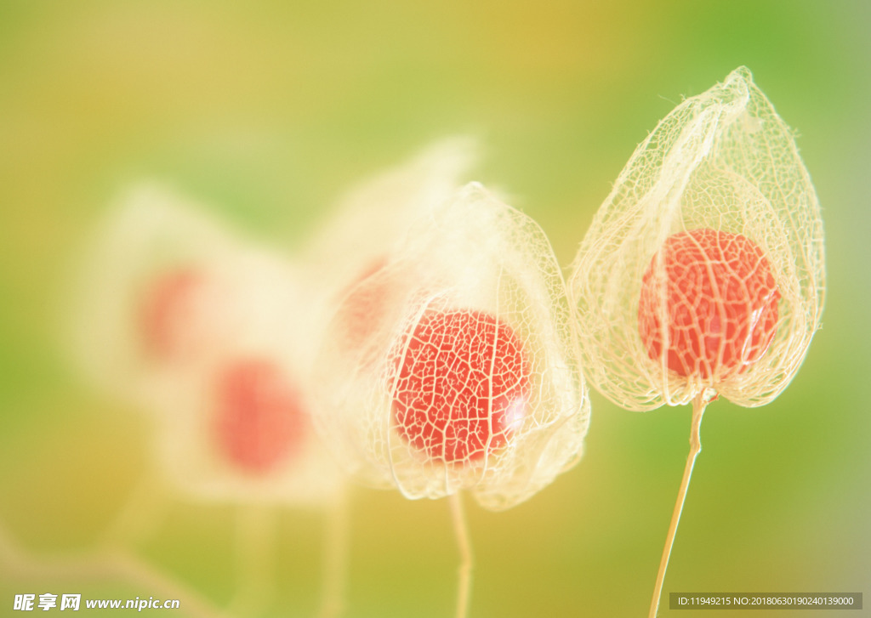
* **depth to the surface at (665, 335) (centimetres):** 9.0
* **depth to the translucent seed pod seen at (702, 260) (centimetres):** 9.1
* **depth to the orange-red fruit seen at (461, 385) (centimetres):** 9.4
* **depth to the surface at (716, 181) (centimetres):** 9.7
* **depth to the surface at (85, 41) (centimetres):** 11.0
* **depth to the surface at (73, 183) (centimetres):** 10.9
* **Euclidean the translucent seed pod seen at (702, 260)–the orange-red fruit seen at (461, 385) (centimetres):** 3.0
